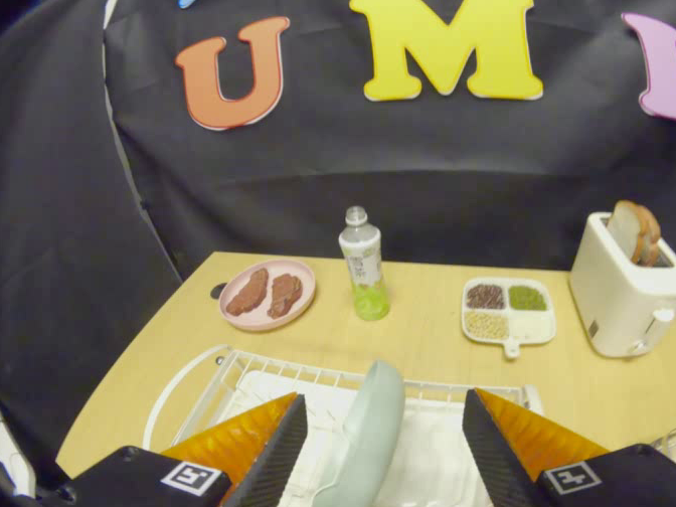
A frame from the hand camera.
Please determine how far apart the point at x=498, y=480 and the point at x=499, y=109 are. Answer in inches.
Roughly 25.4 inches.
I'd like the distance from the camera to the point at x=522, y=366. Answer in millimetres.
Looks like 399 millimetres.
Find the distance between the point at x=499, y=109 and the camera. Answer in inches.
Depth: 19.8 inches.
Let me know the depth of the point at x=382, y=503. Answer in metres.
0.250 metres, roughly.
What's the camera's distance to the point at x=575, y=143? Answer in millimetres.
I'd estimate 478 millimetres.
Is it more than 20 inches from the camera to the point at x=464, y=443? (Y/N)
N
